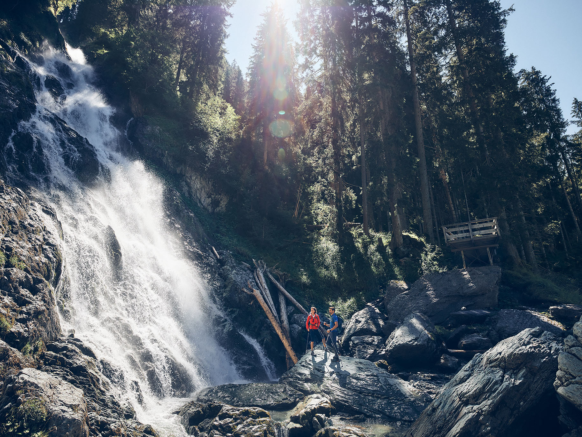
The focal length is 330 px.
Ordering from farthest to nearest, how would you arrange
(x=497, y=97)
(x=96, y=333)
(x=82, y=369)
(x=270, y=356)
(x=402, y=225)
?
(x=402, y=225) > (x=497, y=97) > (x=270, y=356) > (x=96, y=333) > (x=82, y=369)

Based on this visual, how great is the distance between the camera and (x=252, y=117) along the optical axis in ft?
98.7

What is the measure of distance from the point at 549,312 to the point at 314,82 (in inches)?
868

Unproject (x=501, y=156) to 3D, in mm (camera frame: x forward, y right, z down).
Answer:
(20651, 12869, -3783)

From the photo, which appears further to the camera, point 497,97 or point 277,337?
point 497,97

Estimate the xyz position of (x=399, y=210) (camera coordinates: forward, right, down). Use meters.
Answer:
(27.37, 8.80, -0.61)

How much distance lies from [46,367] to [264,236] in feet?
59.4

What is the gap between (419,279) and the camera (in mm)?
18507

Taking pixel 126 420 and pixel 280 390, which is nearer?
pixel 126 420

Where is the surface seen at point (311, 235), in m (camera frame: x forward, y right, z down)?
(28.02, 1.69, 1.42)

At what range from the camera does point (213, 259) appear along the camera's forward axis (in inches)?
794

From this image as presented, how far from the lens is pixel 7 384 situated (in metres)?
6.46

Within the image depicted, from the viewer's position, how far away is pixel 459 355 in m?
13.5

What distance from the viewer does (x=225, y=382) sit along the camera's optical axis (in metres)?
14.2

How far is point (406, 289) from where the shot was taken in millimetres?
19183

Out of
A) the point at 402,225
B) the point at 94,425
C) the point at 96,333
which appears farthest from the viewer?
the point at 402,225

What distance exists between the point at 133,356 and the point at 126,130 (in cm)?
1839

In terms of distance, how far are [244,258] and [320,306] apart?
19.0 feet

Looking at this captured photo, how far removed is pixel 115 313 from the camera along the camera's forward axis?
41.6 ft

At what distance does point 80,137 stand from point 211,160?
9.80m

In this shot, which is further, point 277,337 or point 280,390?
point 277,337

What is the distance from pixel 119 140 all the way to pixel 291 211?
46.4 ft

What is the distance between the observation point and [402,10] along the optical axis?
25610 millimetres
